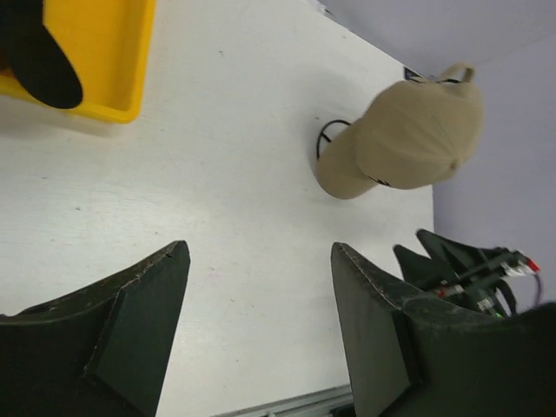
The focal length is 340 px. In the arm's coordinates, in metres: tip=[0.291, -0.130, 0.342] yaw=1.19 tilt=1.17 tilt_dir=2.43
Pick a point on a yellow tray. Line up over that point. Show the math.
Yellow tray: pixel (102, 35)
Going straight down, the gripper lands at: (102, 262)
Gap right in the image: about -0.026 m
Gap up in the image: about 0.284 m
Image right, in the arm's axes = (cos(yaw), sin(yaw)) = (cos(1.19), sin(1.19)) = (0.372, 0.928)
Image up, in the arm's axes = (-sin(yaw), cos(yaw)) = (-0.928, 0.372)
Move = gap right * image right + gap up * image up = -0.026 * (0.372, 0.928) + 0.284 * (-0.928, 0.372) = (-0.273, 0.082) m
Goal = tip + move = (0.291, -0.130) + (-0.273, 0.082) = (0.018, -0.048) m
Length of the move = sqrt((-0.273)^2 + 0.082^2) = 0.285 m
Lined up before the move (within 0.02 m)? 0.285 >= 0.02, so no
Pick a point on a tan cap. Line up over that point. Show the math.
Tan cap: pixel (420, 129)
Going straight down, the gripper lands at: (102, 262)
Gap right in the image: about 0.338 m
Gap up in the image: about 0.182 m
Image right, in the arm's axes = (cos(yaw), sin(yaw)) = (cos(1.19), sin(1.19)) = (0.372, 0.928)
Image up, in the arm's axes = (-sin(yaw), cos(yaw)) = (-0.928, 0.372)
Move = gap right * image right + gap up * image up = 0.338 * (0.372, 0.928) + 0.182 * (-0.928, 0.372) = (-0.043, 0.381) m
Goal = tip + move = (0.291, -0.130) + (-0.043, 0.381) = (0.248, 0.251) m
Length of the move = sqrt((-0.043)^2 + 0.381^2) = 0.383 m
Lined up before the move (within 0.02 m)? 0.383 >= 0.02, so no
